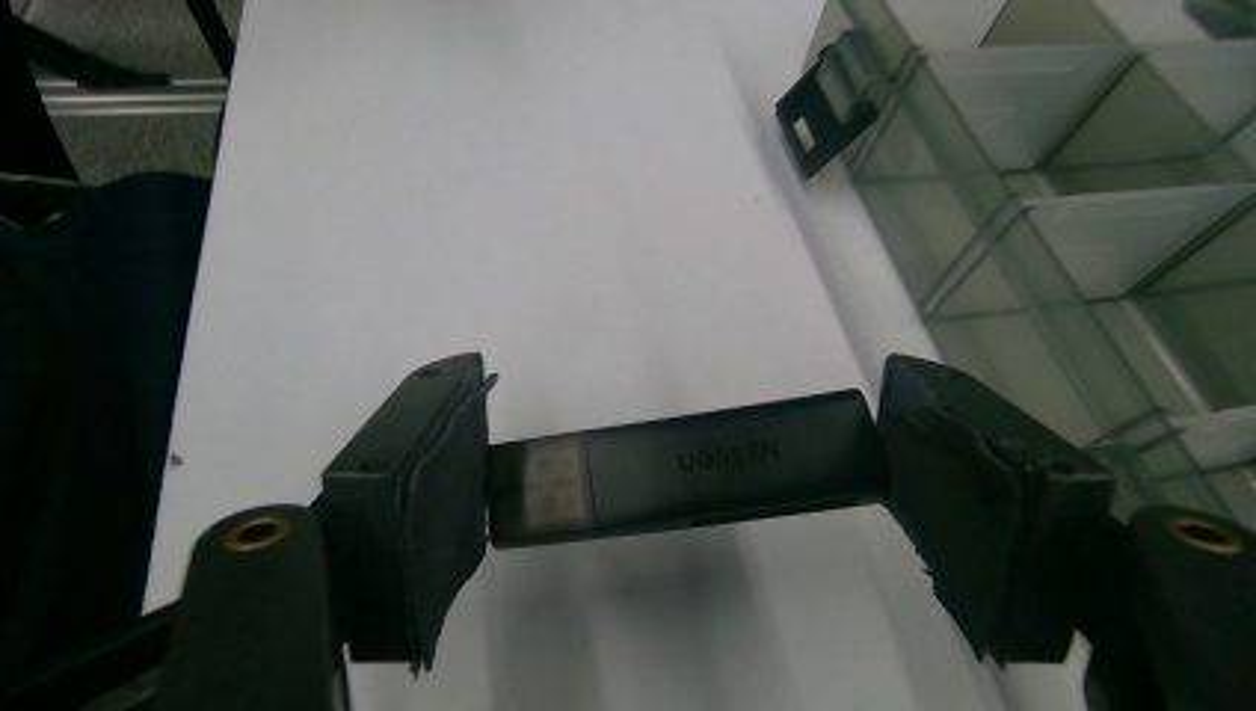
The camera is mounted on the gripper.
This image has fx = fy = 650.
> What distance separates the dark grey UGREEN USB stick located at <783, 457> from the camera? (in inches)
3.3 in
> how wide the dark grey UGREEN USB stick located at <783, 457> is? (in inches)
0.5 in
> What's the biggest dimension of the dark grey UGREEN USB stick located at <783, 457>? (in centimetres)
5.2 cm
